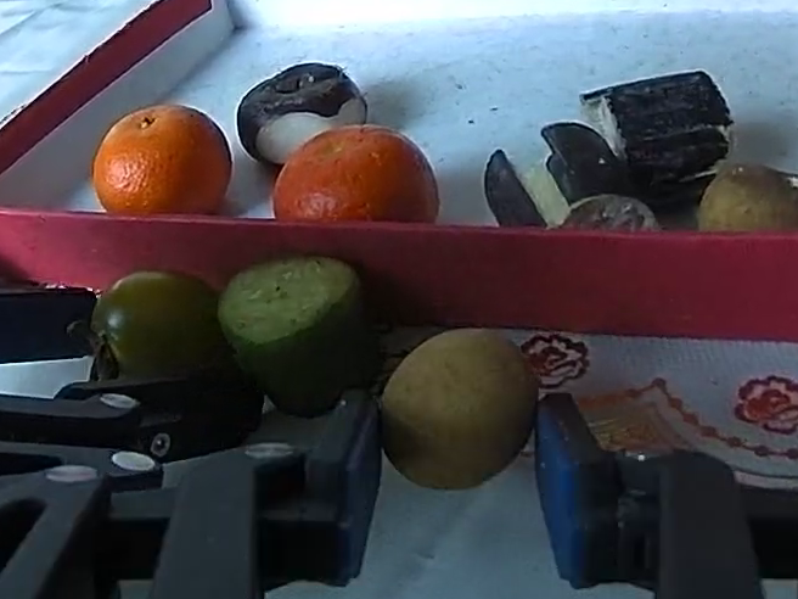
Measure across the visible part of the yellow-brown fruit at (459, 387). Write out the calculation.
Physical span ≈ 2.6 cm
Edges: (459, 330), (459, 490)
Apparent span = 490 - 330 = 160 px
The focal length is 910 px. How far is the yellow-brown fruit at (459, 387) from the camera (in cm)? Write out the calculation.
Depth = focal length · physical span / apparent span = 910 · 2.6 / 160 = 14.8 cm
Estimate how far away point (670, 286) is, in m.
0.189
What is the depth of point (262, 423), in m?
0.197
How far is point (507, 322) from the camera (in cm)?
21.0
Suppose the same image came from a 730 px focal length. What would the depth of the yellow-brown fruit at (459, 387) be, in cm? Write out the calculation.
Depth = focal length · physical span / apparent span = 730 · 2.6 / 160 = 11.9 cm
